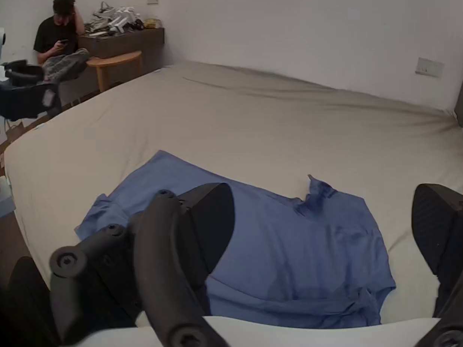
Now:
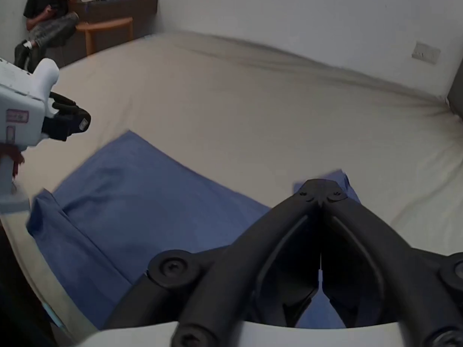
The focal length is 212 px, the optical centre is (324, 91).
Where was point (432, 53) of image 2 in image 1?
[435, 67]
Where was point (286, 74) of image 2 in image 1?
[292, 102]
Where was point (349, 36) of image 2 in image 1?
[352, 59]
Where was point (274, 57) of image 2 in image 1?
[280, 84]
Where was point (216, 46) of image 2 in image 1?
[224, 77]
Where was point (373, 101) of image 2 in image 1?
[378, 123]
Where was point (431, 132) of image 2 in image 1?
[436, 150]
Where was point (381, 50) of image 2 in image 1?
[384, 69]
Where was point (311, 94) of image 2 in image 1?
[316, 122]
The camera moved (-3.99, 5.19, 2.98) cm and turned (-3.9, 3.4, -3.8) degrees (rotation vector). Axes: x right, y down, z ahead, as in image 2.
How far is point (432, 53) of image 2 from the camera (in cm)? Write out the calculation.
In image 1: (435, 67)
Lens distortion: too large to triangulate
Depth by eye ≈ 121.2 cm
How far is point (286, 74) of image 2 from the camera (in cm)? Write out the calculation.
In image 1: (292, 102)
Lens distortion: small
With the camera's turn undone = (292, 102) rotated by (3.9, -3.4, 3.8) degrees = (279, 85)
Disparity in y = 85 - 74 = 11 px
Pixels from centre = 85 - 91 = -6 px
Depth = (focal length × move down - pixels from centre × move ahead) / disparity = (212 × 5.19 - (-6) × 2.98) / 11 = (1100.28 - (-17.88)) / 11 = 1118.16 / 11 = 101.7 cm
